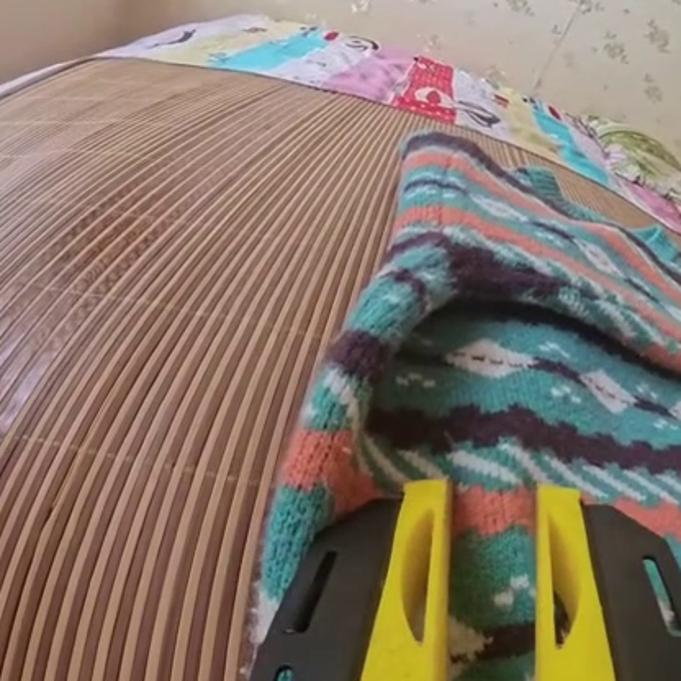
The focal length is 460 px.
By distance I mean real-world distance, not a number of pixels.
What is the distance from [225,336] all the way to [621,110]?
1.722 m

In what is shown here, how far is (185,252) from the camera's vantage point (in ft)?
1.055

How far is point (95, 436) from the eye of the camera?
7.89 inches

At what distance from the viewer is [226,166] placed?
0.455 metres

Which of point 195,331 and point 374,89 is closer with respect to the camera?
point 195,331

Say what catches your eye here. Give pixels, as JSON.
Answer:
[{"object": "bamboo mat", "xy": [53, 382]}]

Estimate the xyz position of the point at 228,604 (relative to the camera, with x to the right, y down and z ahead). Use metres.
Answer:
(-0.046, 0.088, 0.150)

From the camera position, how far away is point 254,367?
24.6 centimetres

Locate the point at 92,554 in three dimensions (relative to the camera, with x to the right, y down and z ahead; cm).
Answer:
(-10.0, 7.0, 15.8)

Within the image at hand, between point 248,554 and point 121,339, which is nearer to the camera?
point 248,554

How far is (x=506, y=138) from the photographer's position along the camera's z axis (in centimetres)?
85.2

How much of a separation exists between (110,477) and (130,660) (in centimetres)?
7.6

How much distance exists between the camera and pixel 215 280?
303mm

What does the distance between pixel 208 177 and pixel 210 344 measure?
23.5cm

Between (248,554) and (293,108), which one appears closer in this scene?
(248,554)

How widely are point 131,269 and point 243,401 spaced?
0.141 m

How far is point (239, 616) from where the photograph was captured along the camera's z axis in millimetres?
146

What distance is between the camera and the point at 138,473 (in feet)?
0.618
